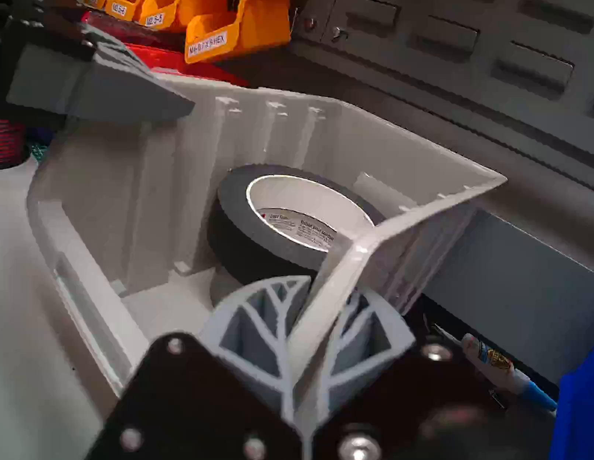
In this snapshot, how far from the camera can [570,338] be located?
8.64 inches

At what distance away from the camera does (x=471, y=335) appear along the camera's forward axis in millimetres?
356

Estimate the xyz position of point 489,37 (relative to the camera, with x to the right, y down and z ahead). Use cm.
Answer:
(14.7, -14.2, 24.0)

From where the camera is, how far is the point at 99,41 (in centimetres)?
14.6

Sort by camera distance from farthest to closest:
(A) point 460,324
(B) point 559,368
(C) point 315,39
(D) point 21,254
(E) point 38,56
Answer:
(A) point 460,324, (C) point 315,39, (D) point 21,254, (B) point 559,368, (E) point 38,56

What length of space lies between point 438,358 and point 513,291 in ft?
0.663

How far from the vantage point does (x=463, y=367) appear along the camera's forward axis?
7.2 cm

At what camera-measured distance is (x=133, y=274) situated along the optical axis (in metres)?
0.212

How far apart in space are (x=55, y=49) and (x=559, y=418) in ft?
0.990

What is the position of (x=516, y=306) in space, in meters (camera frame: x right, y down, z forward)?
(0.150, 0.055, 0.238)

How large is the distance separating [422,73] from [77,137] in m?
0.256

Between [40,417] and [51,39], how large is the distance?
0.191 metres

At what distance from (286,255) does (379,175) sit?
135mm

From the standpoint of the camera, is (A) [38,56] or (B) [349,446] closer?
(B) [349,446]

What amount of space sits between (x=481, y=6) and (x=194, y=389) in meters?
0.308

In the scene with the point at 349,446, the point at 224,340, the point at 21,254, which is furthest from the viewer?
the point at 21,254

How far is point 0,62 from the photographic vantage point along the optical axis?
0.333 feet

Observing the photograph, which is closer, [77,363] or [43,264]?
[77,363]

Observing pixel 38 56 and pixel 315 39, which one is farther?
pixel 315 39

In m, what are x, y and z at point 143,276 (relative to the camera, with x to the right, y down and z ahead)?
(-0.093, 0.030, 0.220)

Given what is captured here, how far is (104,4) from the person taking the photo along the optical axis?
1.428 feet

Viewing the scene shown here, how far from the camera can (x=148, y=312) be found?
21.2cm

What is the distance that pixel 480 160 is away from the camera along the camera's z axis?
0.889ft
